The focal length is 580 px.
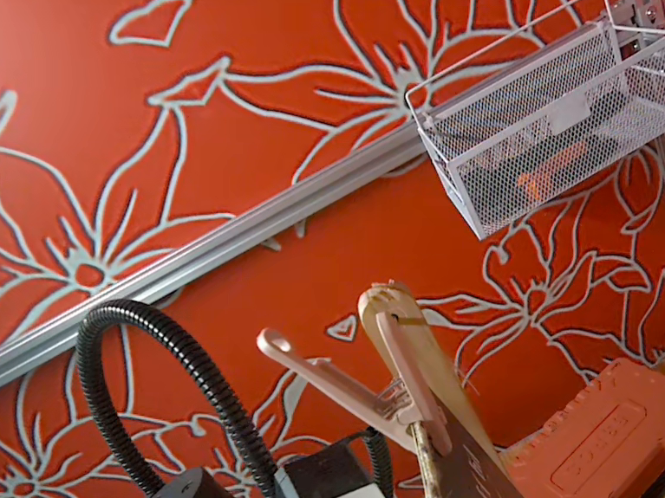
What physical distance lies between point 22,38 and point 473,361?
59.0 cm

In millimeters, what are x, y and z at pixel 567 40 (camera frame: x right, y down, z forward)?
(272, -226, 654)

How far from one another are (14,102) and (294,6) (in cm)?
28.3

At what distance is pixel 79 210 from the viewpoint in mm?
719

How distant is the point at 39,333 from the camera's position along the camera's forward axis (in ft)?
2.465

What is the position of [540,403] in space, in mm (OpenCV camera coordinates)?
(313, 217, 823)

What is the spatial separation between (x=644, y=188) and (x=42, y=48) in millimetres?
687

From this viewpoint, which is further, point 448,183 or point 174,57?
point 174,57

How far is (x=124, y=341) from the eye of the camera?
0.765m

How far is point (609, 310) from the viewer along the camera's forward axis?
0.779 meters

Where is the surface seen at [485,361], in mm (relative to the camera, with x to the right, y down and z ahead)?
(217, 149, 796)

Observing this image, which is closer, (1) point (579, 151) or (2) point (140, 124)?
(1) point (579, 151)

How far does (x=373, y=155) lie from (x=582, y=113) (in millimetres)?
247

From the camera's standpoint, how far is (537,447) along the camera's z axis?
26.48 inches

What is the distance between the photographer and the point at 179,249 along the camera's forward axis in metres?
0.733

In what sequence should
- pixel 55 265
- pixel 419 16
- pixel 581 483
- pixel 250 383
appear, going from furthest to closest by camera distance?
pixel 250 383 > pixel 55 265 > pixel 419 16 > pixel 581 483

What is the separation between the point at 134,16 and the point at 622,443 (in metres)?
0.662

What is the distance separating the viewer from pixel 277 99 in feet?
2.246

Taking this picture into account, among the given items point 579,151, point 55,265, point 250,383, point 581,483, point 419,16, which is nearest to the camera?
point 579,151

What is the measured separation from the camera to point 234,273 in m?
0.743

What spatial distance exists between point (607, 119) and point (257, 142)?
375mm

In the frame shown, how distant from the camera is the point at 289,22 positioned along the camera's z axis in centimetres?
66.2
